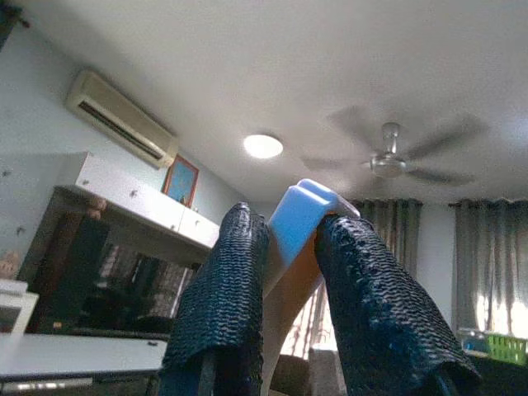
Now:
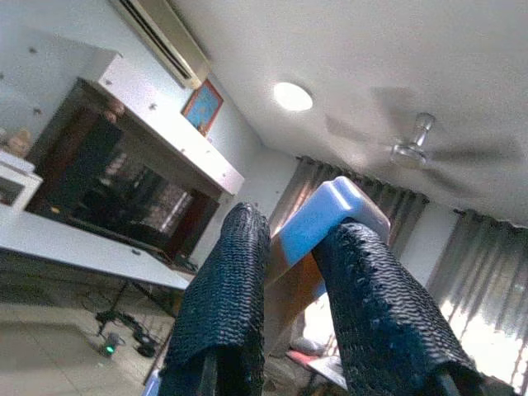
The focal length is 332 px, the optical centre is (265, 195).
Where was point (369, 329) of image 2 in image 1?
on the gripper
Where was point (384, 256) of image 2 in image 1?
on the gripper
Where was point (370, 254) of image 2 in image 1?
on the gripper
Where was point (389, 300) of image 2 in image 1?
on the gripper
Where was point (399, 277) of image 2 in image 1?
on the gripper
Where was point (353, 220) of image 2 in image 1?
on the gripper
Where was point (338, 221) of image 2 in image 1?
on the gripper
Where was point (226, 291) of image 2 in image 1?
on the gripper
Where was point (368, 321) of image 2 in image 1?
on the gripper
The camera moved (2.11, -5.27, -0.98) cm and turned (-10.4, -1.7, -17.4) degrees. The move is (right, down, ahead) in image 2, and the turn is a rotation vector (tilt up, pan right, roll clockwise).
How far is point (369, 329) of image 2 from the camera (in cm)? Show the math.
Match in image 1: it moves with the camera, so can't triangulate
Estimated depth ≈ 5.9 cm
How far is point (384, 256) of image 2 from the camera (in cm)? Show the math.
Match in image 1: it moves with the camera, so can't triangulate
Estimated depth ≈ 6.9 cm
